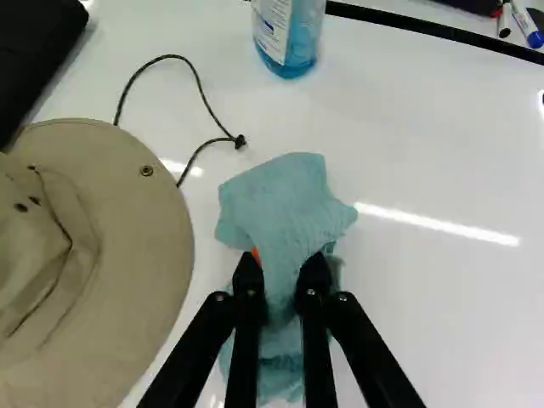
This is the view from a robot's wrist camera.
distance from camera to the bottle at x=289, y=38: 22.8 cm
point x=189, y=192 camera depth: 22.5 cm
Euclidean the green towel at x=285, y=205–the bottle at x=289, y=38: 21.0 cm
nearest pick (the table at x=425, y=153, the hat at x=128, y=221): the hat
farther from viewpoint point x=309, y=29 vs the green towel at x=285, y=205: point x=309, y=29
